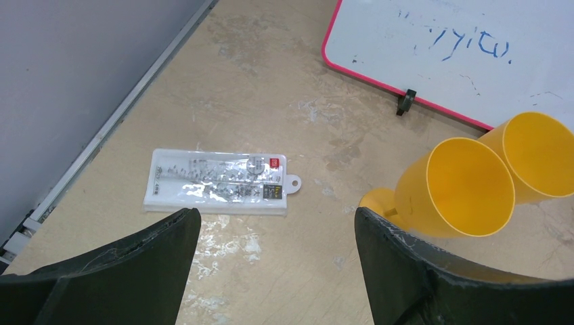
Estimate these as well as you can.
Q: How far past the fingertips, in the pointing direction, is the white plastic packet? Use cm.
A: about 15.4 cm
Q: The gripper must shift which way to line up with the yellow cup at (531, 141), left or right?
A: right
Q: Must the jaws be moved left so they line up with the white plastic packet? Write 1 for yes and 0 for no.
A: 1
Q: Report the distance the yellow cup at (531, 141) lies ahead of the fingertips along the gripper's heading. Use cm.
A: about 13.6 cm
